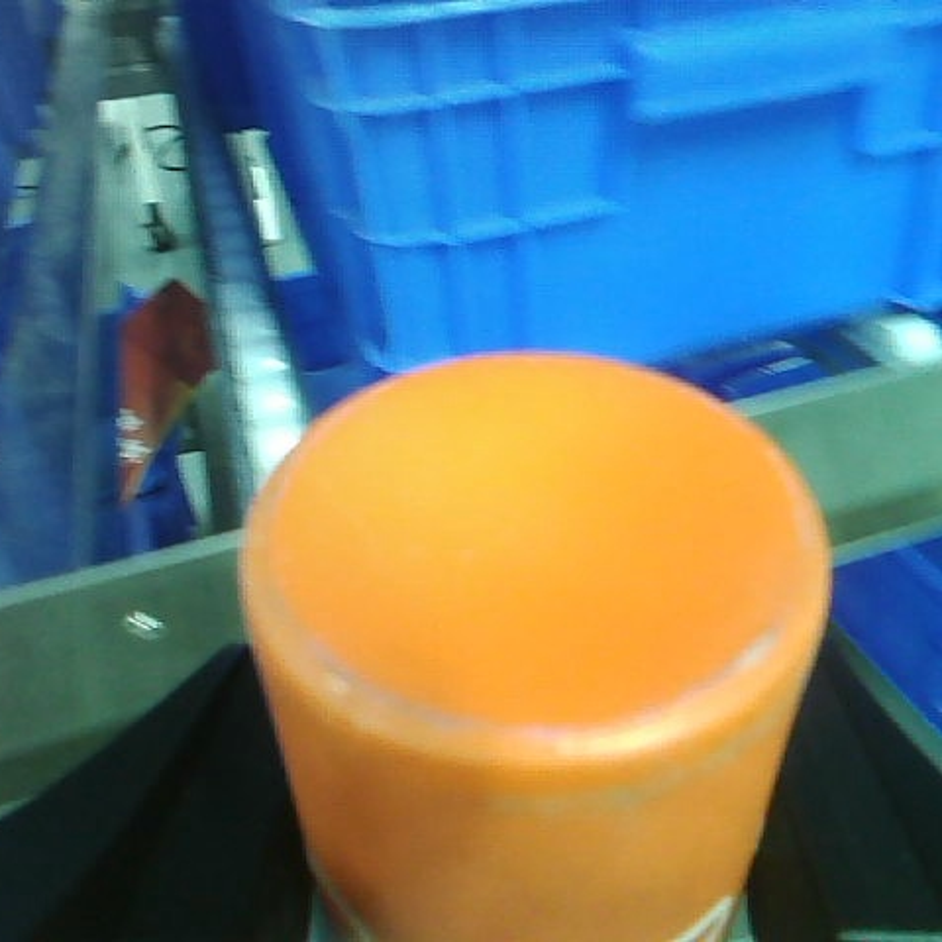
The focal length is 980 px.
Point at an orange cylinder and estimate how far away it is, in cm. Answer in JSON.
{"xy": [538, 611], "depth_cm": 7.3}
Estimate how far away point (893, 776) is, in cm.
8.1
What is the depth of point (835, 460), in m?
0.438
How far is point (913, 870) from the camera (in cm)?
7.1
